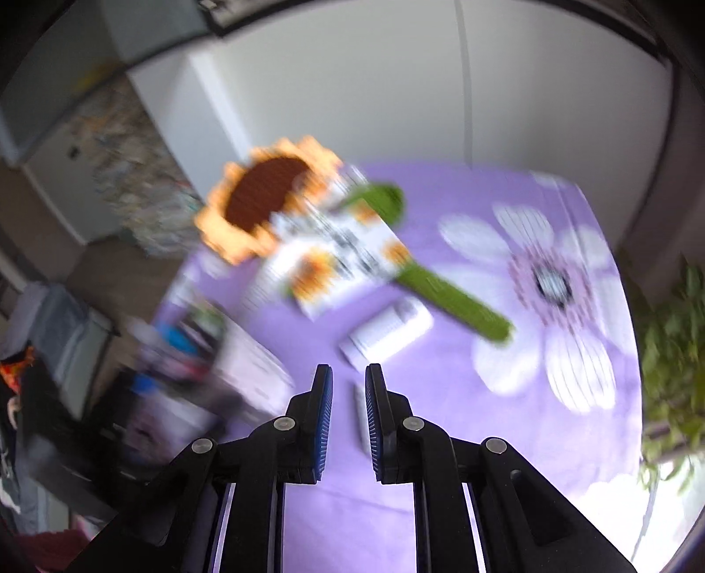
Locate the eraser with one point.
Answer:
(359, 414)

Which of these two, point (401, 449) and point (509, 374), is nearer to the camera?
point (401, 449)

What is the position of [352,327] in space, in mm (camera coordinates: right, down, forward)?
(2, 23, 247)

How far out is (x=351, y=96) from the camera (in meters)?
0.453

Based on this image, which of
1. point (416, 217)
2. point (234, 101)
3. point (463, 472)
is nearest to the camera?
point (463, 472)

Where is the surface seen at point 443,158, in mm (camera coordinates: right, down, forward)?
(214, -326, 534)

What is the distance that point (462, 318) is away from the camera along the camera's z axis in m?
0.216

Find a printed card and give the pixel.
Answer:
(335,260)

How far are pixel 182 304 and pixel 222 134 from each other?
0.465m

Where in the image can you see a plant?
[674, 331]

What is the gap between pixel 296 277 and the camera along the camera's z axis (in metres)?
0.249

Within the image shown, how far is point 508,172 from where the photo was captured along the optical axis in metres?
0.322

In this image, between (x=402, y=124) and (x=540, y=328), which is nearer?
(x=540, y=328)

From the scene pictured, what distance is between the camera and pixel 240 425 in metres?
0.215

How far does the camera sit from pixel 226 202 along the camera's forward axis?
0.312 metres

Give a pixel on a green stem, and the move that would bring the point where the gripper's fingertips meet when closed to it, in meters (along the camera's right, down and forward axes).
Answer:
(454, 300), offset (0.086, -0.037, 0.088)

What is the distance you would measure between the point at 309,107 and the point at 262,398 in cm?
59.2

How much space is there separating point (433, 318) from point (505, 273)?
0.093 meters

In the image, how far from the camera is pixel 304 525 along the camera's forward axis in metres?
0.158

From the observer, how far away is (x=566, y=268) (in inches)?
8.80
